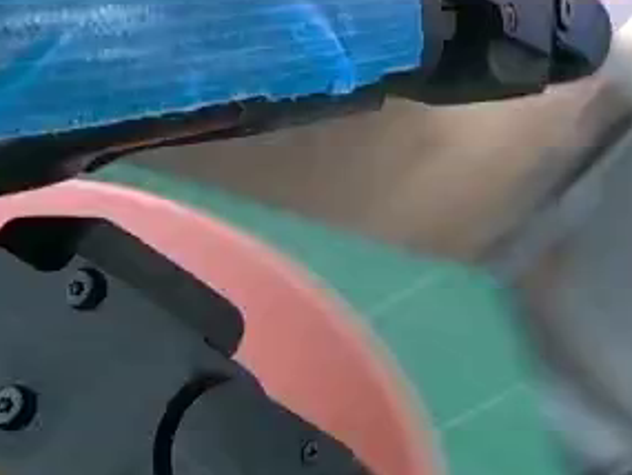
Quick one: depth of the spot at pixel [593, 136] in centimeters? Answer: 101 centimetres
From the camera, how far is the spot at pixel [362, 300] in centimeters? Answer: 51 centimetres
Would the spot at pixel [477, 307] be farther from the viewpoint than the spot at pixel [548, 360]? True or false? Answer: false
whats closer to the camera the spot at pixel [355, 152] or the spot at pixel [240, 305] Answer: the spot at pixel [240, 305]
